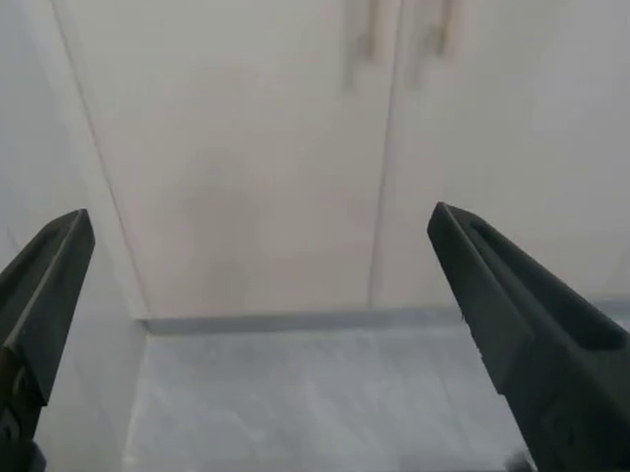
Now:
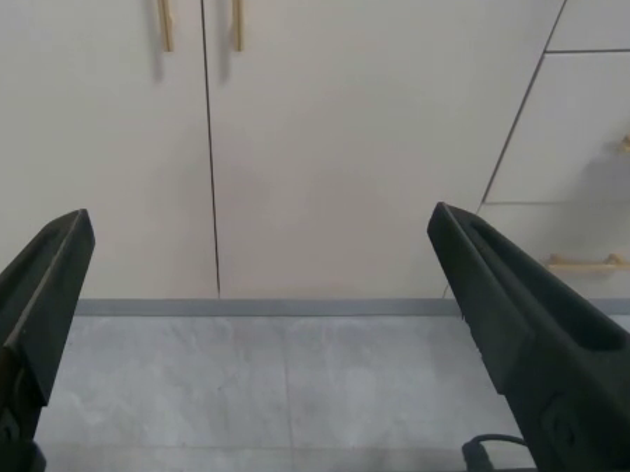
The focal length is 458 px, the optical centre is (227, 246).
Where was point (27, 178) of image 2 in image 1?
[199, 196]
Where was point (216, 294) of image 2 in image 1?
[366, 305]
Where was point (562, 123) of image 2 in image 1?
out of view
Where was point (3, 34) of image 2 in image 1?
[203, 55]
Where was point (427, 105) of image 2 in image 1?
[616, 96]
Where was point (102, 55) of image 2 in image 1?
[297, 69]
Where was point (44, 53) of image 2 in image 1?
[239, 72]
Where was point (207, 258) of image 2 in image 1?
[364, 267]
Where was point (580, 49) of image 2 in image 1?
out of view
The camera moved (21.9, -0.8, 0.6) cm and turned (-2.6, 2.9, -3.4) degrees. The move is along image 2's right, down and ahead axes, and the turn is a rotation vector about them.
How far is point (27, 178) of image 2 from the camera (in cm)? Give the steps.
Match in image 1: (199, 196)
Lens distortion: small
With the camera's turn undone = (199, 196) rotated by (2.6, -2.9, 3.4) degrees = (179, 172)
Shift in x = 179 − 27 = 152 px
Pixels from centre = 179 − 227 = -48 px
Depth = (focal length × move right − pixels from centre × move ahead) / shift = (458 × 21.9 − (-48) × 0.6) / 152 = (10030.2 − (-28.8)) / 152 = 10059 / 152 = 66.2 cm
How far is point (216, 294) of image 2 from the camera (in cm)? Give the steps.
Match in image 1: (366, 305)
Lens distortion: small
With the camera's turn undone = (366, 305) rotated by (2.6, -2.9, 3.4) degrees = (337, 291)
Shift in x = 337 − 216 = 121 px
Pixels from centre = 337 − 227 = 110 px
Depth = (focal length × move right − pixels from centre × move ahead) / shift = (458 × 21.9 − 110 × 0.6) / 121 = (10030.2 − 66) / 121 = 9964.2 / 121 = 82.3 cm
